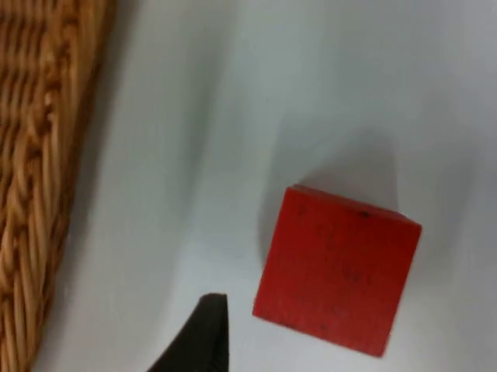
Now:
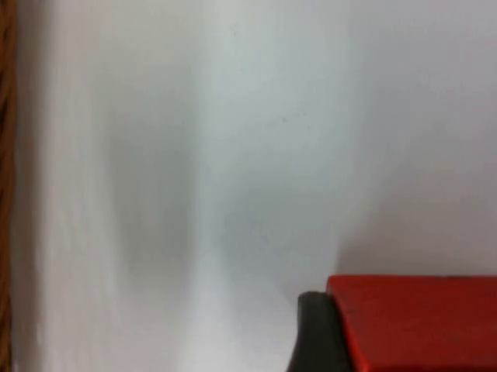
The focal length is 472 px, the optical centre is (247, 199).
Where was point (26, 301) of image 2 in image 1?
[87, 190]
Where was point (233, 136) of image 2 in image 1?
[238, 103]
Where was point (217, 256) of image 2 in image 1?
[216, 176]
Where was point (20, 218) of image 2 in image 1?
[93, 135]
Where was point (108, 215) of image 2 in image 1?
[151, 141]
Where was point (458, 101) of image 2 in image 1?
[370, 101]
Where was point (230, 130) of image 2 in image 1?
[236, 99]
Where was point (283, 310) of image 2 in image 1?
[252, 214]
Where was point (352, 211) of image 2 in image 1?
[301, 158]
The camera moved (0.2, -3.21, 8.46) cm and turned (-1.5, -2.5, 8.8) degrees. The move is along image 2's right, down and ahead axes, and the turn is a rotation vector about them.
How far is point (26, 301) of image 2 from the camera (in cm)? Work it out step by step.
Same point in image 1: (87, 190)
Lens distortion: small
Without the rotation = (87, 190) rotated by (1.5, 2.5, -8.8) degrees = (109, 201)
Shift in y = 201 - 301 = -100 px
Pixels from centre = 201 - 199 = 2 px
Depth = (focal length * move down - pixels from centre * move ahead) / shift = (472 * (-3.21) - 2 * 8.46) / (-100) = (-1515.12 - 16.92) / (-100) = -1532.04 / (-100) = 15.3 cm
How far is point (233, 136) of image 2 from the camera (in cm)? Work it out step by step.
Same point in image 1: (238, 103)
Lens distortion: small
Without the rotation = (238, 103) rotated by (1.5, 2.5, -8.8) degrees = (243, 91)
Shift in y = 91 - 136 = -45 px
Pixels from centre = 91 - 199 = -108 px
Depth = (focal length * move down - pixels from centre * move ahead) / shift = (472 * (-3.21) - (-108) * 8.46) / (-45) = (-1515.12 - (-913.68)) / (-45) = -601.44 / (-45) = 13.4 cm
